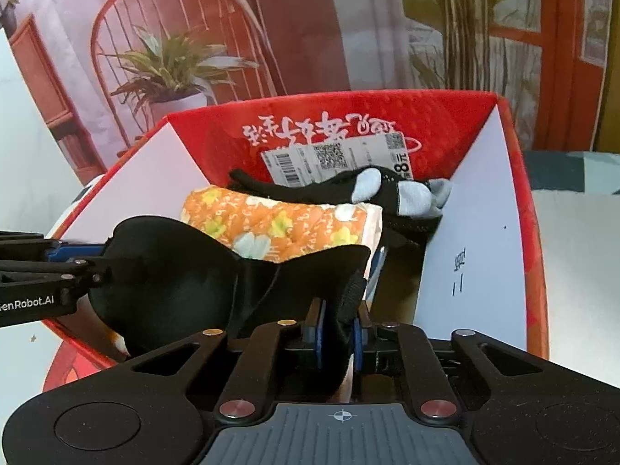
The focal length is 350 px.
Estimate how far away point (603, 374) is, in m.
0.176
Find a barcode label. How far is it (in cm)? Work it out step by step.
Position in the image: (330, 155)
Edges: (325, 143), (335, 169)
Size in pixels = √((335 - 325)² + (169 - 143)²) = 28 px
Actual size ≈ 2.5 cm
Depth = focal length · actual size / size in pixels = 350 · 2.5 / 28 = 31.2 cm
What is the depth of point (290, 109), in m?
0.267
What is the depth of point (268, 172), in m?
0.320
